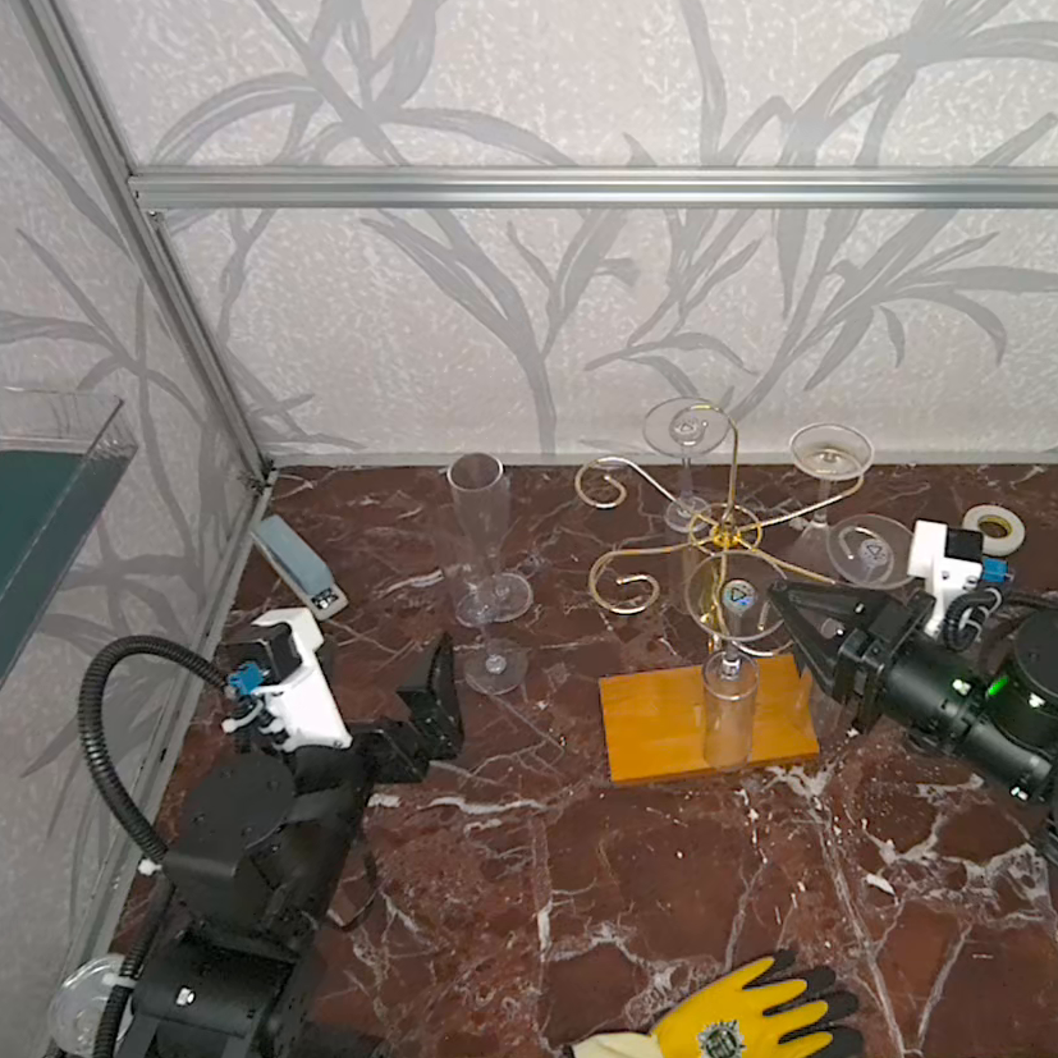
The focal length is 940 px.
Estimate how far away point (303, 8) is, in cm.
85.2
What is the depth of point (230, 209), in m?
1.003
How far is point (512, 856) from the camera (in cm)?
90.6
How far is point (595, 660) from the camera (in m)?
1.046
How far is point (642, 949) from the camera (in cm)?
85.0
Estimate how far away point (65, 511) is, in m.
0.697
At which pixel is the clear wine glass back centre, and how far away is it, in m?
(687, 430), 0.788 m
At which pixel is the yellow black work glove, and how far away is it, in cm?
(775, 1018), 79.0 cm
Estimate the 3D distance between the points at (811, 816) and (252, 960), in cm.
55.8
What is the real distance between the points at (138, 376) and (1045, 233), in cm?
100.8
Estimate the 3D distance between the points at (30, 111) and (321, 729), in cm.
67.3
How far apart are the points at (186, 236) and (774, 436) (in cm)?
73.1
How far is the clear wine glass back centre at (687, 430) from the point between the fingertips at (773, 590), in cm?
20.0
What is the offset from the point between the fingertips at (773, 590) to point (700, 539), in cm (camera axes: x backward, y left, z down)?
-9.4, 4.6, -3.5
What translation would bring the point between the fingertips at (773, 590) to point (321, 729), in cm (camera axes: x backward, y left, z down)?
6.1, 28.7, 8.3
